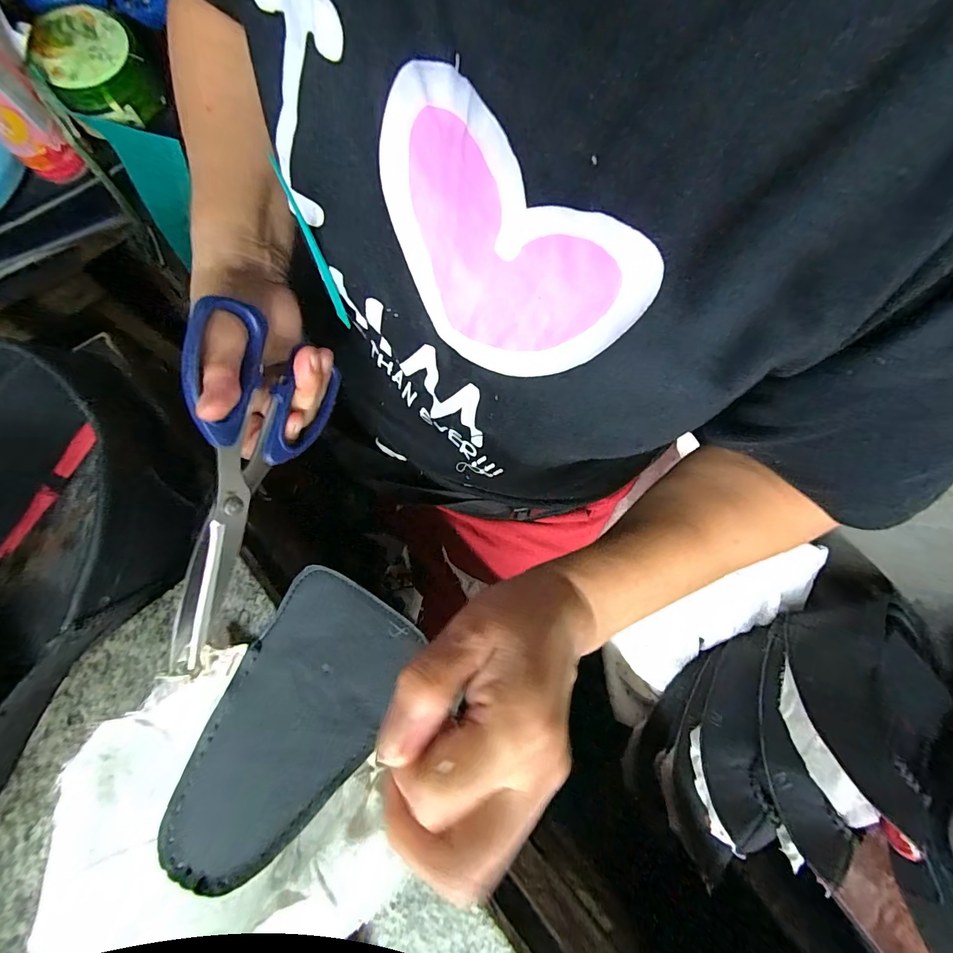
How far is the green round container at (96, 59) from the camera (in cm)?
42.9
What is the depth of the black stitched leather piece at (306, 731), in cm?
22.8
